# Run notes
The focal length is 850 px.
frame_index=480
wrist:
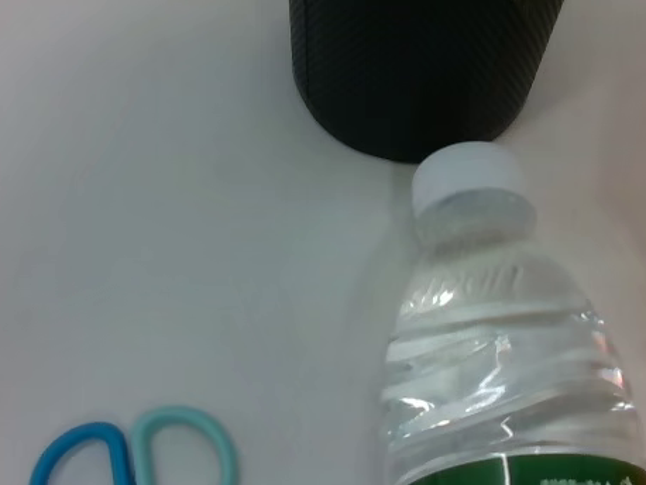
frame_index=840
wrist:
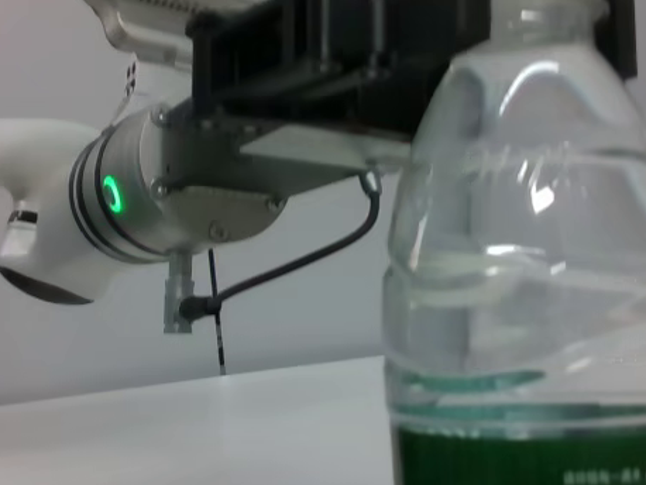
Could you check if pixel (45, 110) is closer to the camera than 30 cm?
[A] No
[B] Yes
A

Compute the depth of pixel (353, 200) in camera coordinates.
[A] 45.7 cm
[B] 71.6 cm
B

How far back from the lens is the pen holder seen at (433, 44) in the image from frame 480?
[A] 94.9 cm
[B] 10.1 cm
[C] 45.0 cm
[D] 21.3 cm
D

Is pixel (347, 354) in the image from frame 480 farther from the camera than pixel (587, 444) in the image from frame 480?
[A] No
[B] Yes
B

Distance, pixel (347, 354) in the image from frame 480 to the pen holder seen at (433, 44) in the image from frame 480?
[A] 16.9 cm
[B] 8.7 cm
B

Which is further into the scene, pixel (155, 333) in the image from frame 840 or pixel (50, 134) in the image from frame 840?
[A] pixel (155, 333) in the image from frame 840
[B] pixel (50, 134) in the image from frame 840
A

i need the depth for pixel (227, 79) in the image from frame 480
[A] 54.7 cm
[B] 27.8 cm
B

